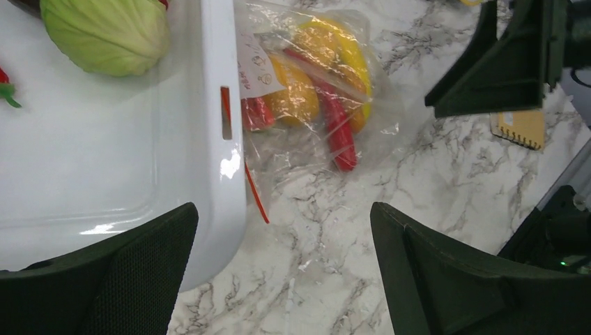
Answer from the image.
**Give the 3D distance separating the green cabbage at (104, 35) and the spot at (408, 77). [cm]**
39.1

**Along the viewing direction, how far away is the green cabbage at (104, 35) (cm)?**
24.8

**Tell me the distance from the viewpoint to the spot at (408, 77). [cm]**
45.7

